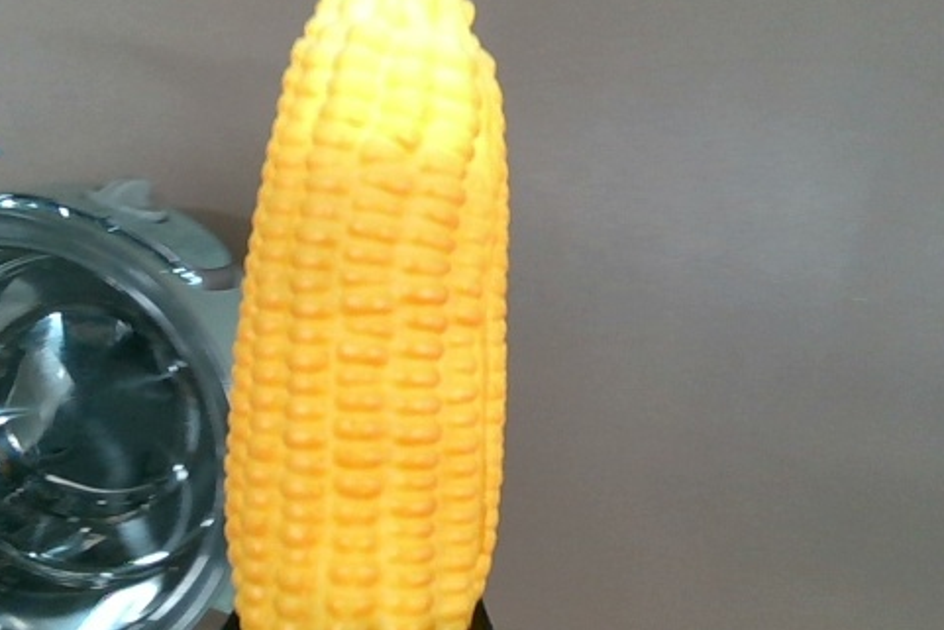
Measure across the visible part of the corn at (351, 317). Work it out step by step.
True size ≈ 4.2 cm
Opposite edges: (243, 312), (503, 325)
Apparent size = √((503 - 243)² + (325 - 312)²) = 260 px
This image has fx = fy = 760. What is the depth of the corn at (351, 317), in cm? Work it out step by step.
Distance = focal length · true size / apparent size = 760 · 4.2 / 260 = 12.3 cm
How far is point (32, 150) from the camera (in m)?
0.452
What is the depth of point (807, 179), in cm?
43.5
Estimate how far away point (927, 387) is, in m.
0.447
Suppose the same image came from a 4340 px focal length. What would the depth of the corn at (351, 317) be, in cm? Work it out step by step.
Distance = focal length · true size / apparent size = 4340 · 4.2 / 260 = 70.1 cm
